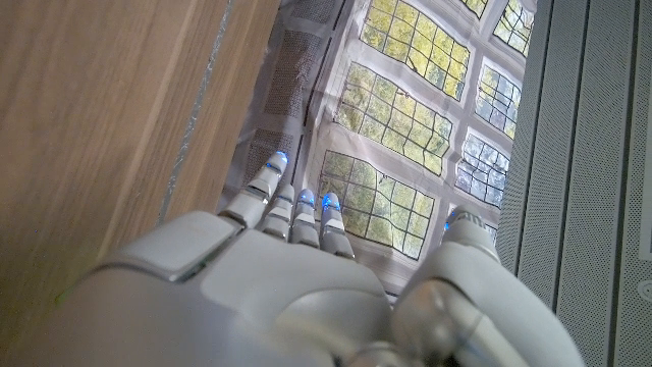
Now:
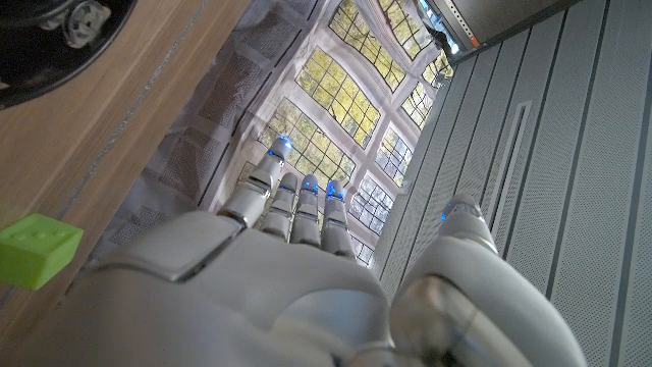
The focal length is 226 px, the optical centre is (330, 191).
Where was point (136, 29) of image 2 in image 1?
out of view
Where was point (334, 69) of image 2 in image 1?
[402, 11]
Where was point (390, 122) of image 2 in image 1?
[484, 58]
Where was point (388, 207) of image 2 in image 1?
[504, 169]
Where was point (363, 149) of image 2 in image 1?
[457, 101]
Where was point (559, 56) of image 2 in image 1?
out of view
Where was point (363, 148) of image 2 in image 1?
[457, 100]
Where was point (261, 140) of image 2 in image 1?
[337, 120]
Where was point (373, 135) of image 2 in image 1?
[466, 80]
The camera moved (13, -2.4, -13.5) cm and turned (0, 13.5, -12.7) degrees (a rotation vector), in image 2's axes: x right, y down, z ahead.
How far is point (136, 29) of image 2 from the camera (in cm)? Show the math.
Same point in image 1: out of view, so can't triangulate
Estimated depth ≈ 29.4 cm
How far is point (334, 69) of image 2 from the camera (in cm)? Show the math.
Same point in image 1: (402, 11)
Lens distortion: small, but non-square pixels can throw off triangulation
Estimated depth ≈ 80.6 cm
